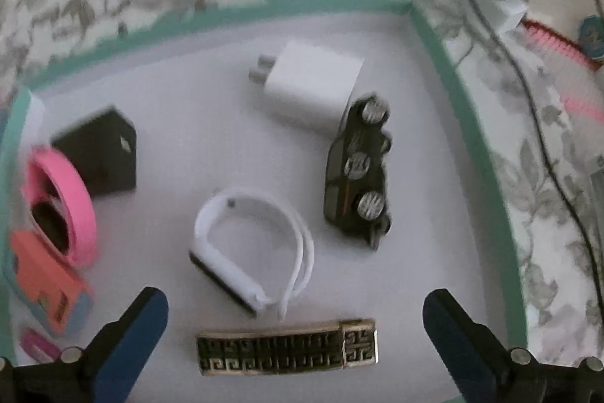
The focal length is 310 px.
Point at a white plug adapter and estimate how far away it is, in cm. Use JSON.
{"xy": [311, 80], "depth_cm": 14.4}
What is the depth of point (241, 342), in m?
0.122
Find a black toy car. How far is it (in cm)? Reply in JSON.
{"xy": [355, 195], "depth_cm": 12.4}
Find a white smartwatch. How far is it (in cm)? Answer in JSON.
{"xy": [249, 202], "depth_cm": 14.3}
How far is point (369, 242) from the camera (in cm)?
12.1
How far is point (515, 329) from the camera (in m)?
0.116
